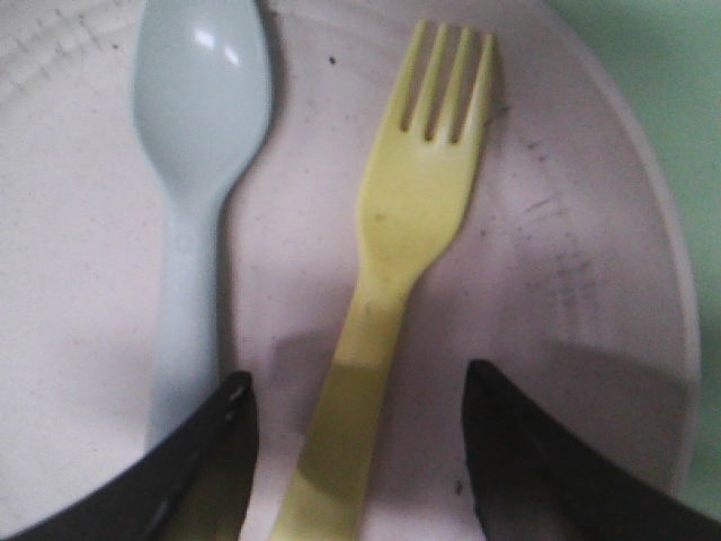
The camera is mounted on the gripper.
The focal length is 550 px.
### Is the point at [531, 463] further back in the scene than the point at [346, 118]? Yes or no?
no

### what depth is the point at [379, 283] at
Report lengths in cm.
13.0 cm

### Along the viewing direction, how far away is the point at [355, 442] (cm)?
12.8 cm

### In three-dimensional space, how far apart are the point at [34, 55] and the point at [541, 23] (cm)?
11.3 cm

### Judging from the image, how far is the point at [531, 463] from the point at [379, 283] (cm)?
6.1 cm

